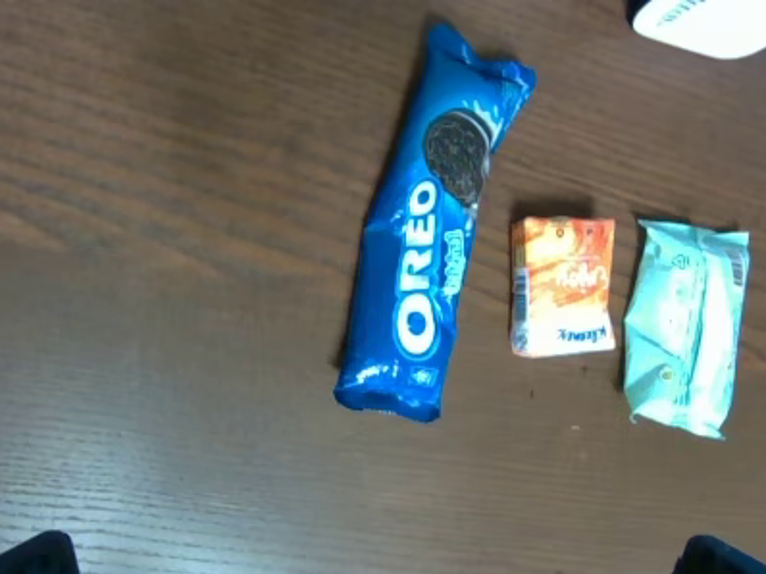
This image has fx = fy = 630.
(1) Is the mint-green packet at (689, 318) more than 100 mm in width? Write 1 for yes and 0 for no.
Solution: 0
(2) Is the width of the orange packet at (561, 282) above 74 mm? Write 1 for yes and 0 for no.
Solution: 0
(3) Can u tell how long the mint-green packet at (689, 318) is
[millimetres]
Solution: 119 mm
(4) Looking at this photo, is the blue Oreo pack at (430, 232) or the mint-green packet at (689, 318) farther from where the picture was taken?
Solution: the mint-green packet
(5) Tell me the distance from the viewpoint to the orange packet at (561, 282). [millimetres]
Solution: 331 mm
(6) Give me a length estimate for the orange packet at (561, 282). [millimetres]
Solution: 74 mm
